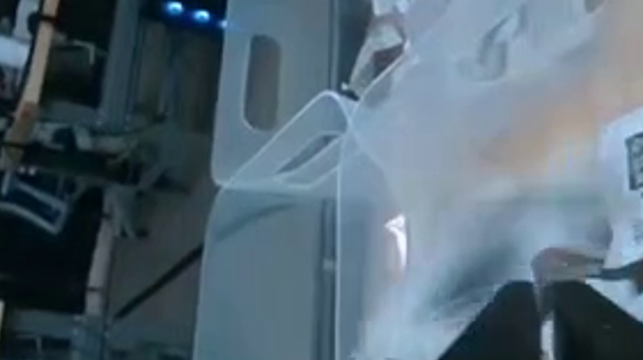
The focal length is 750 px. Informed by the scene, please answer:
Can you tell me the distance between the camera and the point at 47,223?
4399 millimetres

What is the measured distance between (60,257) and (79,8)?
1477 mm

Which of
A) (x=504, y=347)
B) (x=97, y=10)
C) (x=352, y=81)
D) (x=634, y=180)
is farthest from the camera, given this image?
(x=97, y=10)

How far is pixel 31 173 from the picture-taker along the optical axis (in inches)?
163.95

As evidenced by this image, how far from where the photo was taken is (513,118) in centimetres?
29.7

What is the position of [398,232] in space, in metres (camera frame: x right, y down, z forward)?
(0.038, 0.025, 0.356)

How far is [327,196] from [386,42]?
9.2 cm

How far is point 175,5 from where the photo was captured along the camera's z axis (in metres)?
3.660

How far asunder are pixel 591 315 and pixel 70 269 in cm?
454.1

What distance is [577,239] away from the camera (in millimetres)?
238

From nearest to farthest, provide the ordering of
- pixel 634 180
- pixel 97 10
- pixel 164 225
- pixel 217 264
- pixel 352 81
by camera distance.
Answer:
pixel 634 180 < pixel 217 264 < pixel 352 81 < pixel 97 10 < pixel 164 225

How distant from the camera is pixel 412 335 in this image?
319 millimetres

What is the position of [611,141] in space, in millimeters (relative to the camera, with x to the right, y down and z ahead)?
(96, -13, 235)

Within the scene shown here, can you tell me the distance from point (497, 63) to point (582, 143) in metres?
0.057

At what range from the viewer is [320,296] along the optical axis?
1.241 feet

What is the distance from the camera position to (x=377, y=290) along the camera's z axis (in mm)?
364

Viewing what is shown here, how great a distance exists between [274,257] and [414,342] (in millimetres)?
90

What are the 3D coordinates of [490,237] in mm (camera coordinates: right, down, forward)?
(67, 23, 291)

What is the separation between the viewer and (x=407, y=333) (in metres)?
0.324

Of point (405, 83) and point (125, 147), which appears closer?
point (405, 83)

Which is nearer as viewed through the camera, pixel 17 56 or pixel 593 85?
pixel 593 85

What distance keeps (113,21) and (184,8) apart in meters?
0.314

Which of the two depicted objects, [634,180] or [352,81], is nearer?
[634,180]
